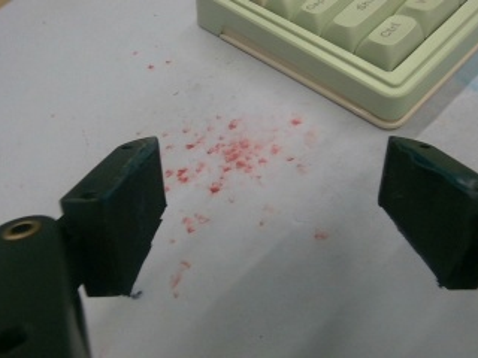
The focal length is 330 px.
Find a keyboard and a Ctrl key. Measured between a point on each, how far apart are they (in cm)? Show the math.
Keyboard: pixel (372, 51), depth ≈ 13.0 cm
Ctrl key: pixel (395, 39), depth ≈ 12.6 cm
Difference in the image plane ≈ 0.8 cm
Depth difference = 13.0 - 12.6 = 0.4 cm
Distance = √(difference in the image plane² + depth difference²) = √(0.8² + 0.4²) = 0.9 cm
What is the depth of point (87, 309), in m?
0.136
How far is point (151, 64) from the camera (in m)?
0.208
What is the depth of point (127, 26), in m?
0.240
